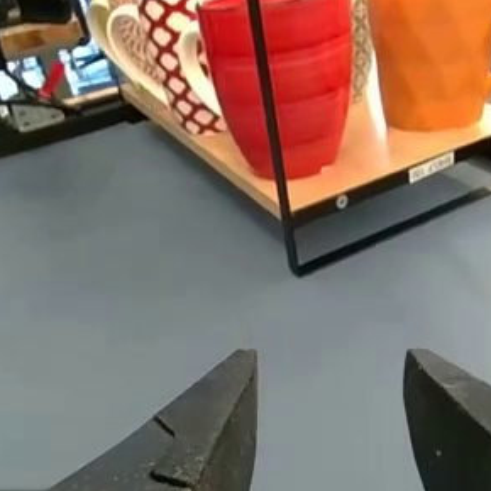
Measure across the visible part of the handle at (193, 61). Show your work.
Real size ≈ 5.4 cm
Opposite edges: (185, 29), (205, 105)
Size in the image = sqrt((205 - 185)^2 + (105 - 29)^2) = 79 px
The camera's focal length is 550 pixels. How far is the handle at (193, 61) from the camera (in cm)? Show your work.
Depth = focal length * real size / size in the image = 550 * 5.4 / 79 = 37.6 cm
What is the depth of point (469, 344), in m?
0.271
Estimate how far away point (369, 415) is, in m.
0.243
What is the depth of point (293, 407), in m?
0.253
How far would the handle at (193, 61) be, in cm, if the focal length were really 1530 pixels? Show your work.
Depth = focal length * real size / size in the image = 1530 * 5.4 / 79 = 104.6 cm
